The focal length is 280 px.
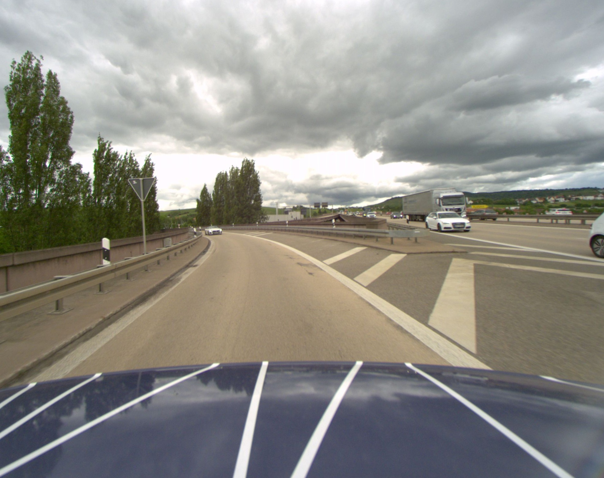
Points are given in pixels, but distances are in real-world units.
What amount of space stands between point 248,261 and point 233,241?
1255 centimetres

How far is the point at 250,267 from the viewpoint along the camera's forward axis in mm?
10043

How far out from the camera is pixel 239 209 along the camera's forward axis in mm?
65877

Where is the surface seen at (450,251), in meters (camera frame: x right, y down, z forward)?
(6.07, 0.49, 12.60)

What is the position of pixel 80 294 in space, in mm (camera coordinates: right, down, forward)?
(-3890, 979, 4458)

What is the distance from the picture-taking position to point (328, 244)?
18.4 meters

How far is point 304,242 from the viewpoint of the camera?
21104 mm

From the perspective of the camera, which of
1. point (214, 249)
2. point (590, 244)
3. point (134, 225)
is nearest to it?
point (590, 244)

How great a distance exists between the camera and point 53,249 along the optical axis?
20.3 m

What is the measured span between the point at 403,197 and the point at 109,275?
4768 cm

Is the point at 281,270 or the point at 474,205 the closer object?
the point at 281,270

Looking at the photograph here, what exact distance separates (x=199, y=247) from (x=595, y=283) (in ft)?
55.9

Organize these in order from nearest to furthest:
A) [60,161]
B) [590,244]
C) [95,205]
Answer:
[590,244]
[60,161]
[95,205]

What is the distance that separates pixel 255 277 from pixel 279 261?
3.83 metres

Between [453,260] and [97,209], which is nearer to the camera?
[453,260]

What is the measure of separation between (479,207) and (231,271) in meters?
68.0

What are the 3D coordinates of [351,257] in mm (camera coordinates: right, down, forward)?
(1996, 738, 12282)

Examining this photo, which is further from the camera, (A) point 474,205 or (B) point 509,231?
(A) point 474,205

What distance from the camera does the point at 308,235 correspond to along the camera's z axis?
26.2m

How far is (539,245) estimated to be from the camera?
13736 millimetres

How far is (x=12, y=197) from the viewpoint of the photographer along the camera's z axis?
17.6m

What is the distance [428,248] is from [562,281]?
624cm

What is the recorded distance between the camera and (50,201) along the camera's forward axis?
18.2 meters
